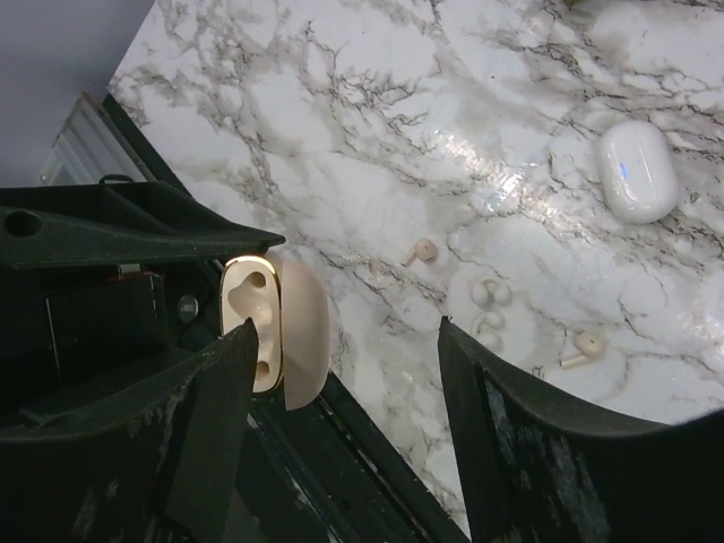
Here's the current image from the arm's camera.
I want to know how far the spot at x=528, y=274 is from the spot at x=657, y=351.
A. 0.379 m
B. 0.093 m
C. 0.188 m
D. 0.764 m
B

depth check: the spot at x=295, y=396 vs the spot at x=528, y=274, which is farther
A. the spot at x=528, y=274
B. the spot at x=295, y=396
A

Depth to the spot at x=284, y=320, please.
A. 0.153 m
B. 0.260 m
A

The spot at x=464, y=135 and the spot at x=295, y=396: distance?
A. 0.436 m
B. 0.268 m
C. 0.709 m
D. 0.165 m
B

Tell me how far into the scene the spot at x=657, y=351 sits, measured from the camera.
A. 0.079 m
B. 0.042 m
C. 0.149 m
D. 0.280 m
D

please estimate depth for the spot at x=604, y=126
A. 0.191 m
B. 0.306 m
B

